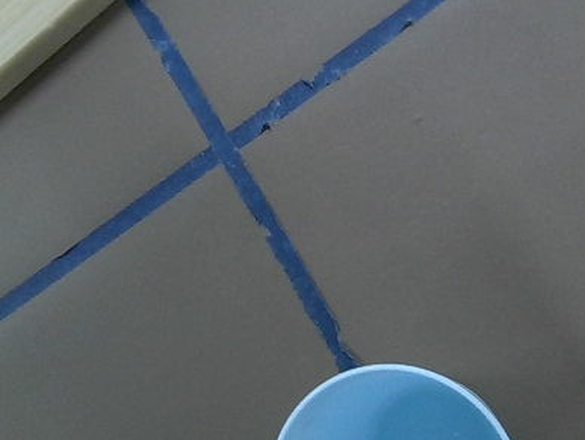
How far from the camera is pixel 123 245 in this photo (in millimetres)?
339

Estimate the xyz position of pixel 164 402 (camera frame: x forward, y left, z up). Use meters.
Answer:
(0.322, 0.059, -0.084)

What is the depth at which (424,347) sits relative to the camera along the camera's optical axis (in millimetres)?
283

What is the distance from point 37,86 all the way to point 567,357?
0.284 metres

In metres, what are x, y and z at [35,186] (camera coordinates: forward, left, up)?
(0.361, 0.128, 0.016)

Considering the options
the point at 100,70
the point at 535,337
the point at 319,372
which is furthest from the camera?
the point at 100,70

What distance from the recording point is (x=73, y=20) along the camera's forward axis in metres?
0.353

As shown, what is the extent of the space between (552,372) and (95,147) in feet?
0.770

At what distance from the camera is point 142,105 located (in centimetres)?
34.4

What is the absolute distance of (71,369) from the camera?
1.118ft

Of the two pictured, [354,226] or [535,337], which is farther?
[354,226]

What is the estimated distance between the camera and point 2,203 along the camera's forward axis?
0.367 meters

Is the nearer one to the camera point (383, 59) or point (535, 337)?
point (535, 337)

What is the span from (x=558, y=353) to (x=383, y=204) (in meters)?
0.093

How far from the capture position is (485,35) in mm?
290

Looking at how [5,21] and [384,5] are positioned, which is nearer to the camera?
[384,5]

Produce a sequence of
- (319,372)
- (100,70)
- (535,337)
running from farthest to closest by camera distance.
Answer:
(100,70) → (319,372) → (535,337)

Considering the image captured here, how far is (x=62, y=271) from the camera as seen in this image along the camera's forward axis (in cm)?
34.9

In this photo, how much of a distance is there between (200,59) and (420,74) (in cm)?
10.6

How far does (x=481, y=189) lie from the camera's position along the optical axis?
0.283 m

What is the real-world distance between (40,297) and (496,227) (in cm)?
22.2

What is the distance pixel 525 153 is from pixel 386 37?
79 millimetres

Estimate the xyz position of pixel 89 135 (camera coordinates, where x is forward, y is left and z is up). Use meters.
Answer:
(0.353, 0.099, 0.041)
